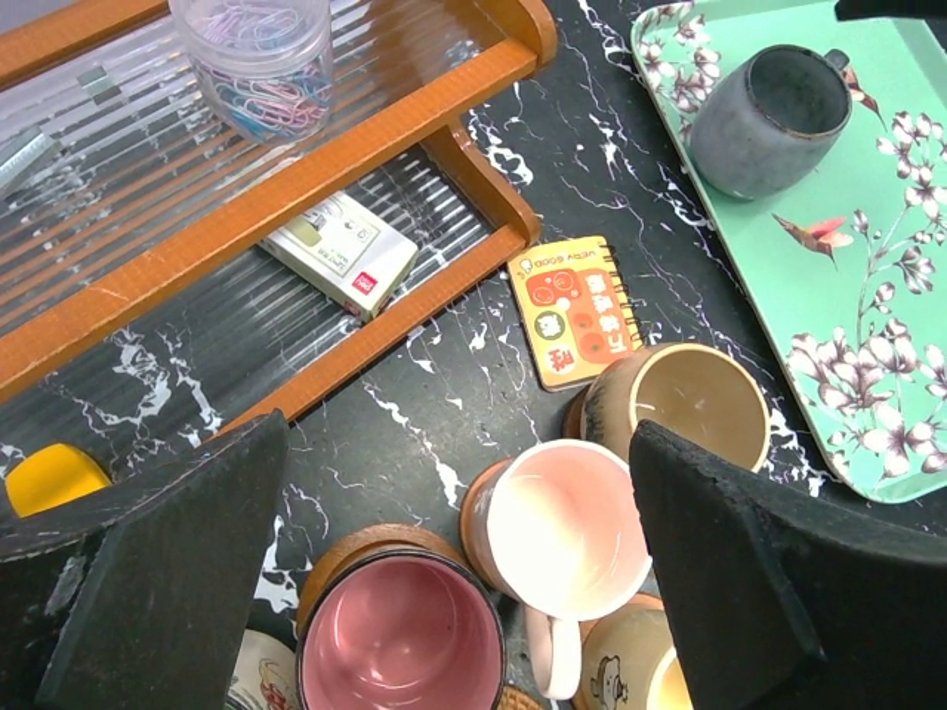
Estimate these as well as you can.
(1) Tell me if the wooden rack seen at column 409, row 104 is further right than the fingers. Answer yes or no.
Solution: No.
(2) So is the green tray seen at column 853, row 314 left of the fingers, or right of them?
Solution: right
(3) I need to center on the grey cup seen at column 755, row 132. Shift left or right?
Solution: right
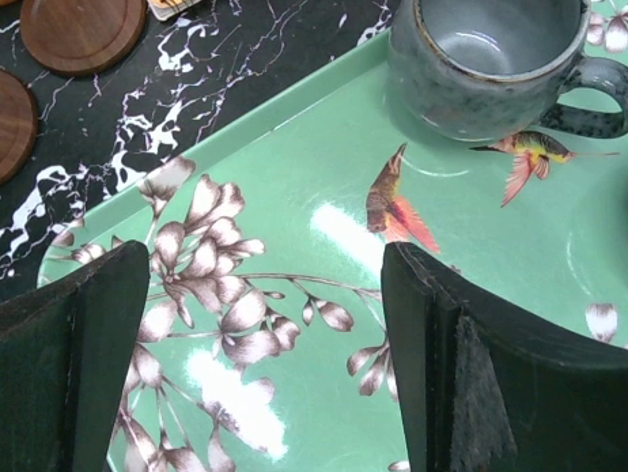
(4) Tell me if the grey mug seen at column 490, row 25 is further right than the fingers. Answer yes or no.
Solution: Yes.
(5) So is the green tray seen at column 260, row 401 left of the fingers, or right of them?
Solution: left
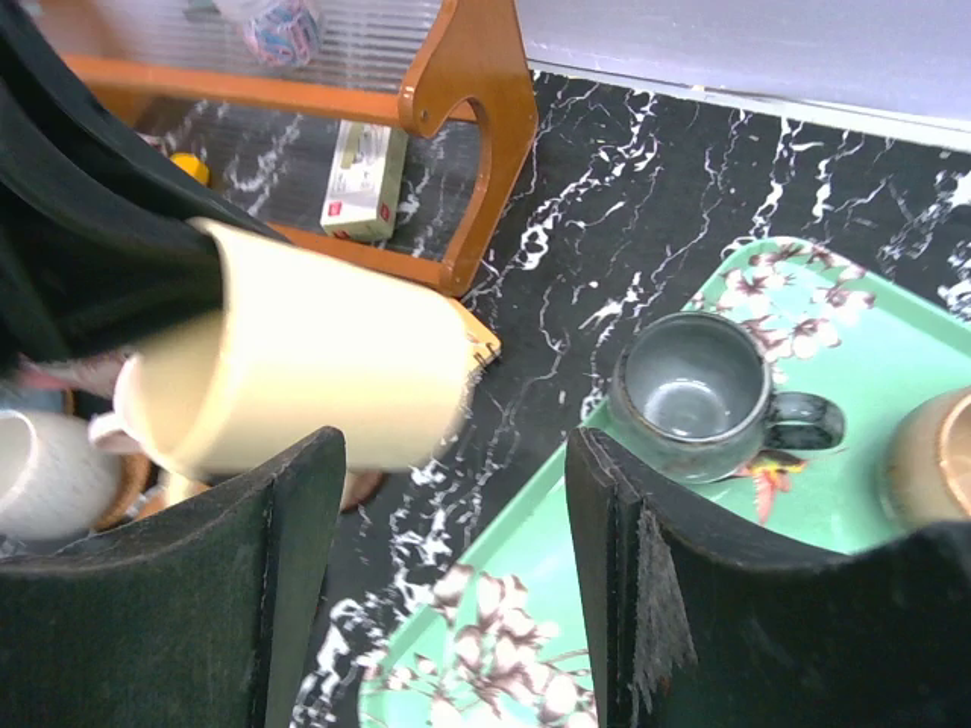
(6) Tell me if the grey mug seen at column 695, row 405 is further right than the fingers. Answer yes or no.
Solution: Yes.
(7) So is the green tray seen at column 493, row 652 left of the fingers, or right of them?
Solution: right
